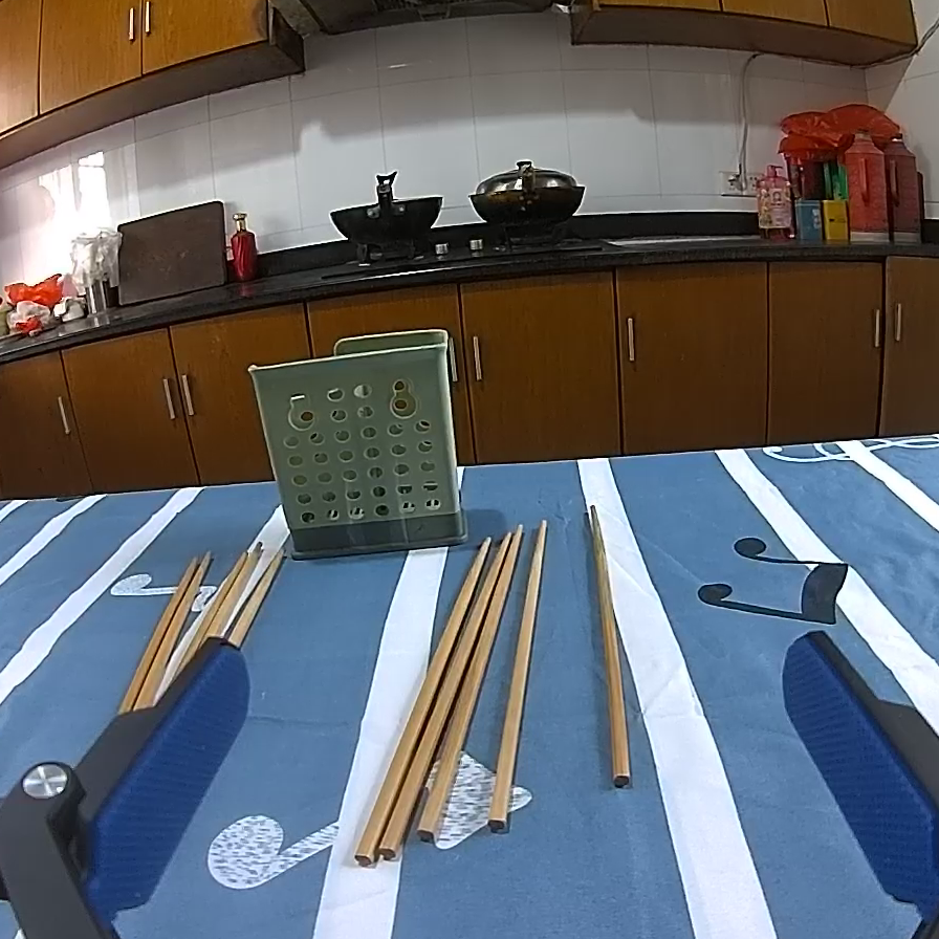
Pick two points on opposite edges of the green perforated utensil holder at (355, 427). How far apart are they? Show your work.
Actual span ≈ 12.7 cm
Opposite edges: (269, 453), (453, 436)
Span in pixels = sqrt((453 - 269)^2 + (453 - 436)^2) = 185 px
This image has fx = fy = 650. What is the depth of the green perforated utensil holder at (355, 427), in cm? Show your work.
Depth = focal length * actual span / span in pixels = 650 * 12.7 / 185 = 44.6 cm
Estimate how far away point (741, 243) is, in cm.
158.5
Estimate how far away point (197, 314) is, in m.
1.45
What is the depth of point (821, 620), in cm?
32.7
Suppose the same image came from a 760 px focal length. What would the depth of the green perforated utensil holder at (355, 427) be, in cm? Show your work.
Depth = focal length * actual span / span in pixels = 760 * 12.7 / 185 = 52.2 cm
